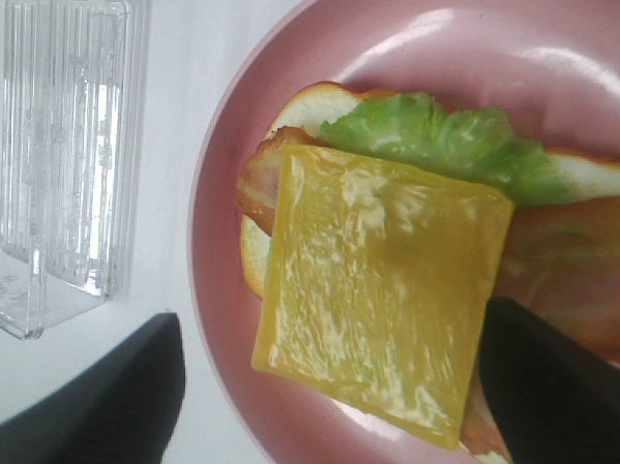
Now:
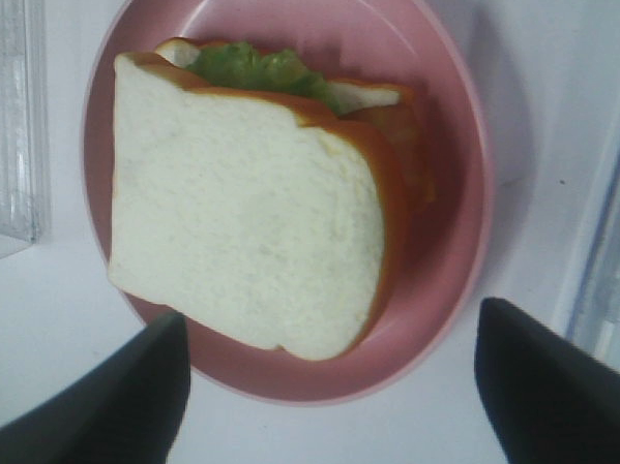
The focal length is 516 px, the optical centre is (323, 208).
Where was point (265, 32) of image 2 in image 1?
[439, 81]
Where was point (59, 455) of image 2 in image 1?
on the gripper
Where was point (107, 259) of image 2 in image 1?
[207, 343]
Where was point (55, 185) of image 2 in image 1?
[141, 237]
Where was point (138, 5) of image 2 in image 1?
[283, 41]
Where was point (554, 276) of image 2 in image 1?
out of view
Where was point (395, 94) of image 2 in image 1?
out of view
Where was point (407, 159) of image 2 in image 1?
out of view
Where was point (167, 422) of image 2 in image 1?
on the gripper
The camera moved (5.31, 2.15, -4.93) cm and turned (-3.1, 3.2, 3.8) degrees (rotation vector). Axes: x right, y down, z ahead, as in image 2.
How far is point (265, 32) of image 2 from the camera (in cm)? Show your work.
Match in image 1: (439, 81)
Lens distortion: small
Without the rotation = (439, 81) rotated by (3.1, -3.2, -3.8) degrees = (401, 46)
Shift in x = 401 - 265 = 136 px
Pixels from centre = 401 - 323 = 78 px
Depth = (focal length * move right - pixels from centre * move ahead) / shift = (516 * 5.31 - 78 * (-4.93)) / 136 = (2739.96 - (-384.54)) / 136 = 3124.5 / 136 = 23.0 cm
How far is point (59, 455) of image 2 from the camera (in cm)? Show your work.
Match in image 1: it moves with the camera, so can't triangulate
Depth ≈ 6.7 cm
